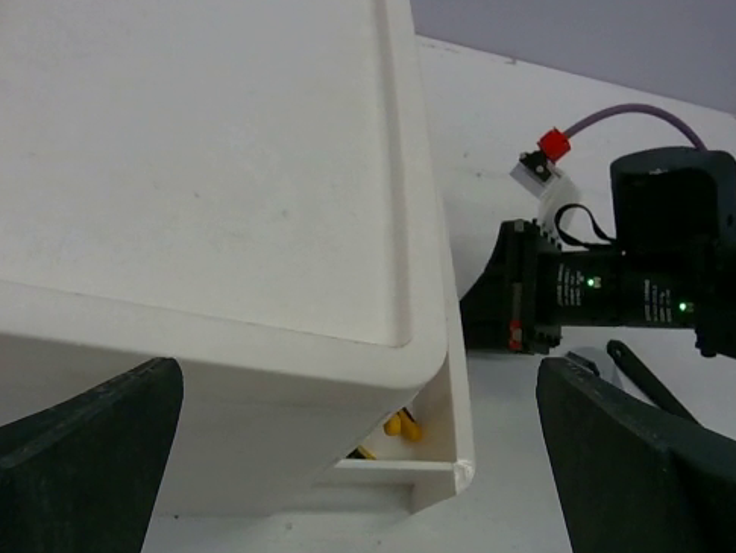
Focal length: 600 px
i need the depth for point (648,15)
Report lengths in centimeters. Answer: approximately 73.2 cm
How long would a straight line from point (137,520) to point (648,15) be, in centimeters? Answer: approximately 81.6 cm
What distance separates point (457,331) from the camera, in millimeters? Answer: approximately 442 mm
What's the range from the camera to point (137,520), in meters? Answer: approximately 0.123 m
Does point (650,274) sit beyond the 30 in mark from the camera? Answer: no
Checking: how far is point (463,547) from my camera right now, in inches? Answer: approximately 16.6 in
